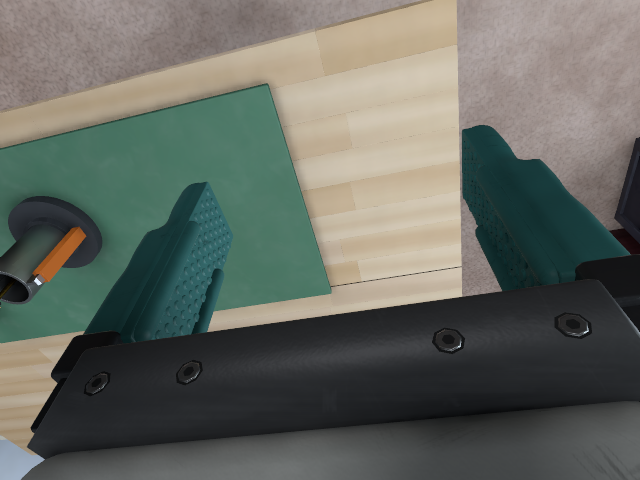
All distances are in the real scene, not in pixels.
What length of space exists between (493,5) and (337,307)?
1.06m

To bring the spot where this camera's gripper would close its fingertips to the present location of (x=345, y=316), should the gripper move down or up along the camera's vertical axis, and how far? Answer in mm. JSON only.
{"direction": "down", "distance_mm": 34}

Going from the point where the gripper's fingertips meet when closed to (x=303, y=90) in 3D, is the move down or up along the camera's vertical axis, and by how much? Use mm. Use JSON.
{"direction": "up", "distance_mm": 146}

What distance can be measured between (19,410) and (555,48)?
5.770ft

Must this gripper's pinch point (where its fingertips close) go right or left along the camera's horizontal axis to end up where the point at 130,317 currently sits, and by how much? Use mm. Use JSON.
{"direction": "left", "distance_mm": 54}

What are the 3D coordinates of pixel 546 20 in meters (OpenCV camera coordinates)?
(0.681, -0.660, 1.169)

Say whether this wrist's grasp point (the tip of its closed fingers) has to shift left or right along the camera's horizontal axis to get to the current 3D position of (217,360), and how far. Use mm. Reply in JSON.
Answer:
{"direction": "left", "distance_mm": 24}

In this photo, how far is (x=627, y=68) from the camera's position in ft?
4.09

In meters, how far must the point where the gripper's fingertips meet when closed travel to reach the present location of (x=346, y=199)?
0.37

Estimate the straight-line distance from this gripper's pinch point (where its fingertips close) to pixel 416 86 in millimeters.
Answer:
328

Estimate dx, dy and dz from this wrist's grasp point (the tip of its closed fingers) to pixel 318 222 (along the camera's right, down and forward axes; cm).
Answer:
(-0.8, -0.4, 39.1)

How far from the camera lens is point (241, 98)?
431 mm

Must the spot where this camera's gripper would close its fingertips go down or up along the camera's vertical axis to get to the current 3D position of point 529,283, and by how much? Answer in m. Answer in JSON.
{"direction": "down", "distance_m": 0.031}

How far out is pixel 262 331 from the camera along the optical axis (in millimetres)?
70

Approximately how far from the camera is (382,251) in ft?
1.88

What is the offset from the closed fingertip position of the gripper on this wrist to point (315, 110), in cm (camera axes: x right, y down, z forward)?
(-1.1, -12.8, 29.4)

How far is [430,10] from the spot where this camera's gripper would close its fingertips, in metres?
0.33

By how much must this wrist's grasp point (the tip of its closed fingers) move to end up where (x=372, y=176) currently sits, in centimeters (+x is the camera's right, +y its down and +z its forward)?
(6.1, -6.1, 34.5)

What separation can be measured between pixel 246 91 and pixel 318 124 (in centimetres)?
8.9

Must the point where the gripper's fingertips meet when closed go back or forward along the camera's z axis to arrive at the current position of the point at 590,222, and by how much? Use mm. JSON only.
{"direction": "back", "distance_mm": 66}
